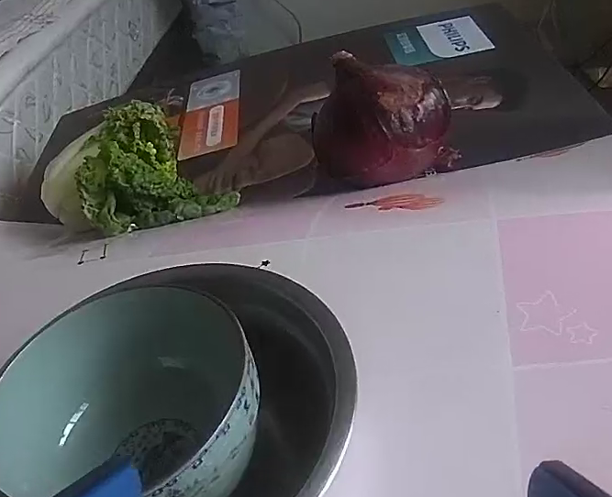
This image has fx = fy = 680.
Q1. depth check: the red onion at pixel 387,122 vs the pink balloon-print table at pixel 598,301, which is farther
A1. Farther: the red onion

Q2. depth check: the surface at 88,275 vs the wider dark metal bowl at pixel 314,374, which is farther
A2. Farther: the surface at 88,275

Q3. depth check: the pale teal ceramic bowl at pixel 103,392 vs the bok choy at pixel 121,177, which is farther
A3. Farther: the bok choy

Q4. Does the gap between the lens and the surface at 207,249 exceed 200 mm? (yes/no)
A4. Yes

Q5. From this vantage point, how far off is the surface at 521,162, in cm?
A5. Its depth is about 44.5 cm.

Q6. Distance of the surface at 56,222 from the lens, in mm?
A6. Somewhere near 585 mm.

